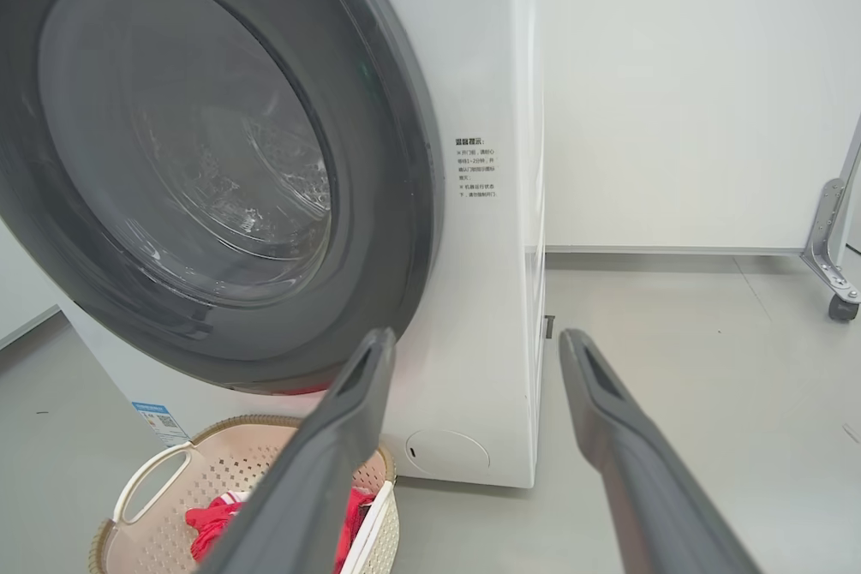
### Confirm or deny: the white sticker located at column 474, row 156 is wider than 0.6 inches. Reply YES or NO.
YES.

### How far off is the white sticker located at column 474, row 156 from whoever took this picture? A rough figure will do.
Somewhere near 13 inches.

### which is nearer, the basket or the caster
The basket, it seems.

